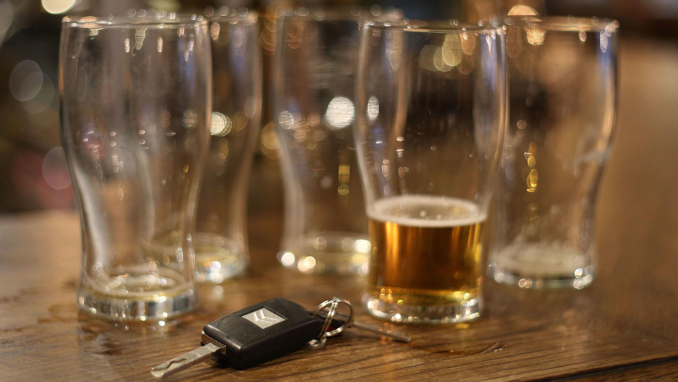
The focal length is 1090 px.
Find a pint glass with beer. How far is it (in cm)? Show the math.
Position in the image: (428, 163)
Opposite edges: (422, 320), (434, 24)
Apparent span = √((434 − 422)² + (320 − 24)²) = 296 px
True span ≈ 14.8 cm
Distance from the camera = focal length × true span ÷ apparent span = 1090 × 14.8 ÷ 296 = 54.5 cm
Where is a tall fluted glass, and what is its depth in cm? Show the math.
Position in the image: (135, 156)
Opposite edges: (135, 17), (137, 319)
Apparent span = √((137 − 135)² + (319 − 17)²) = 302 px
True span ≈ 15.1 cm
Distance from the camera = focal length × true span ÷ apparent span = 1090 × 15.1 ÷ 302 = 54.5 cm
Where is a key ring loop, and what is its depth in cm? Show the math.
Position in the image: (331, 316)
Opposite edges: (327, 336), (339, 298)
Apparent span = √((339 − 327)² + (336 − 298)²) = 40 px
True span ≈ 1.9 cm
Distance from the camera = focal length × true span ÷ apparent span = 1090 × 1.9 ÷ 40 = 51.8 cm
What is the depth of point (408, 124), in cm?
54.2
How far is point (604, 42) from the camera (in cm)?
62.0
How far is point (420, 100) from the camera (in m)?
0.54
